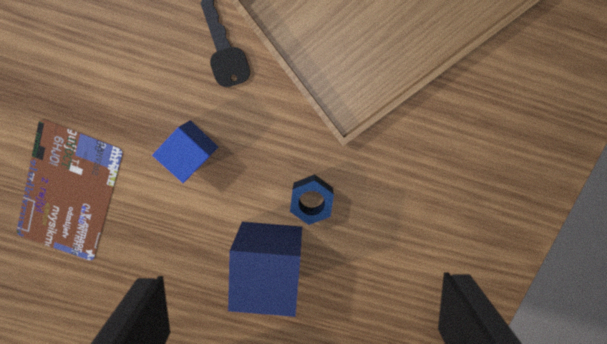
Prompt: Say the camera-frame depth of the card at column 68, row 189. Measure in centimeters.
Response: Depth: 26.2 centimeters.

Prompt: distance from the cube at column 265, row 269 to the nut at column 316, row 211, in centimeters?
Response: Best guess: 4.9 centimeters.

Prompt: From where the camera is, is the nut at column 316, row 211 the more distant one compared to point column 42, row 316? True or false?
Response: false

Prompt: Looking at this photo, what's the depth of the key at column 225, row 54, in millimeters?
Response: 232 millimeters, roughly.

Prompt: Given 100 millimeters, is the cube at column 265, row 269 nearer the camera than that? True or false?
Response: false

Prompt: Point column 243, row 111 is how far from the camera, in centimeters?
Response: 24.5 centimeters from the camera.

